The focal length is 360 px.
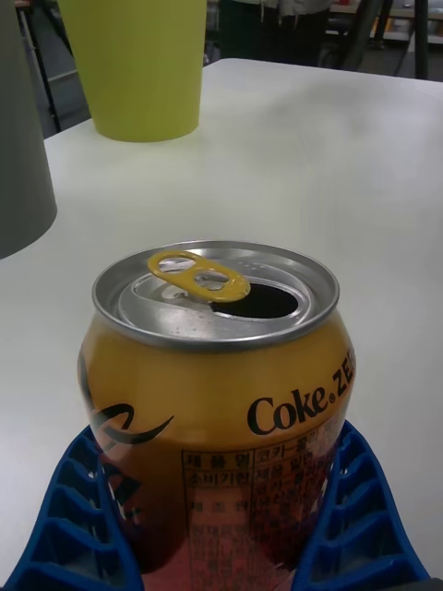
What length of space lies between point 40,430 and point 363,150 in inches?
20.28

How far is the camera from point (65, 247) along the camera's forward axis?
1.065 feet

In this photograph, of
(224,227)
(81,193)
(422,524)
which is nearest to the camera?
(422,524)

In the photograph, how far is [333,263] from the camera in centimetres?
31.6

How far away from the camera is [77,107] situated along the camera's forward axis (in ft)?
8.93

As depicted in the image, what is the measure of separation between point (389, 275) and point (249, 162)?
25.1 cm

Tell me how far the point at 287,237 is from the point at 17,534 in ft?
0.95

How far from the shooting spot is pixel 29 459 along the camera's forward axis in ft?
0.62

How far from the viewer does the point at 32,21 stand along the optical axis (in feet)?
8.91

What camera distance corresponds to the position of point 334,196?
0.41 meters

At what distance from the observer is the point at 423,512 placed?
17.4 cm

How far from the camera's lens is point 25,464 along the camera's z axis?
0.19 metres

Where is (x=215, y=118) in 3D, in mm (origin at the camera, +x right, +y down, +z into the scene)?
(-8, -295, 596)

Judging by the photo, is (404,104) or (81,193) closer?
(81,193)

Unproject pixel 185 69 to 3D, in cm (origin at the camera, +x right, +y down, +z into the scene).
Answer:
(-4.6, -30.0, 47.3)

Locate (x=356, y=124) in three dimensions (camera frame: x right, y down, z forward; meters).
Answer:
(0.226, -0.287, 0.596)

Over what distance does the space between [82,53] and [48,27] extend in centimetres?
331.1

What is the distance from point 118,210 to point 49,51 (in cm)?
347.7

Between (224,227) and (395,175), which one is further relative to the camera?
(395,175)

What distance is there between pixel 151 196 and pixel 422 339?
29.6 cm

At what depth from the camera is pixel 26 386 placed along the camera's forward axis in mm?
219

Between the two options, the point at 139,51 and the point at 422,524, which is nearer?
the point at 422,524

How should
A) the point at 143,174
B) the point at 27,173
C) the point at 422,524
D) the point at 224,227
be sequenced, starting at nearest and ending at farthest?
the point at 422,524, the point at 27,173, the point at 224,227, the point at 143,174
